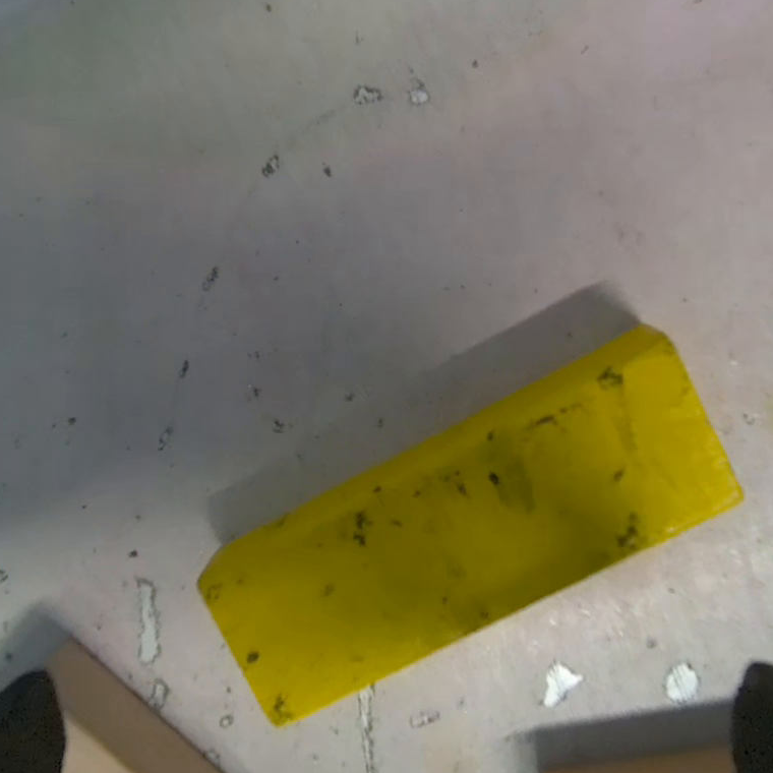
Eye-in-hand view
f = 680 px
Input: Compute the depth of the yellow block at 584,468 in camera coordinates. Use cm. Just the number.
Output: 11.4
